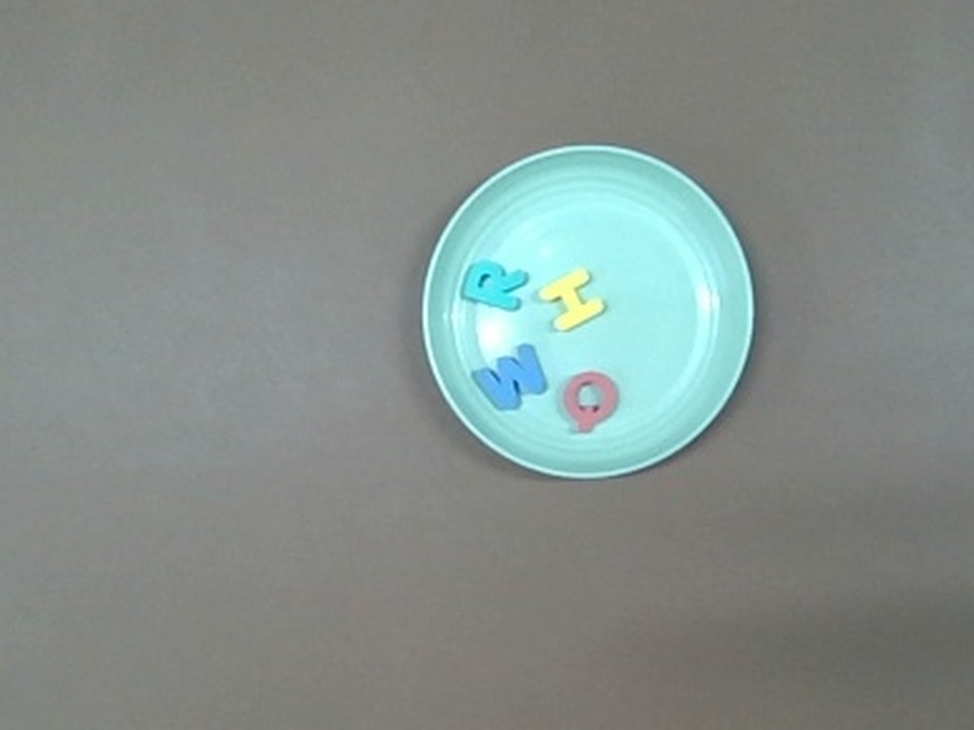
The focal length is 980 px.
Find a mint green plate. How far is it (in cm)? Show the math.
Location: (610, 210)
Edges: (588, 147), (588, 477)
Size in the image = 477 − 147 = 330 px
Actual size ≈ 19.9 cm
Distance from the camera = focal length × actual size ÷ size in the image = 980 × 19.9 ÷ 330 = 59.1 cm
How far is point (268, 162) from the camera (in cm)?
61.9
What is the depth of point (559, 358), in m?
0.62
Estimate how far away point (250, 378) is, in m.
0.63
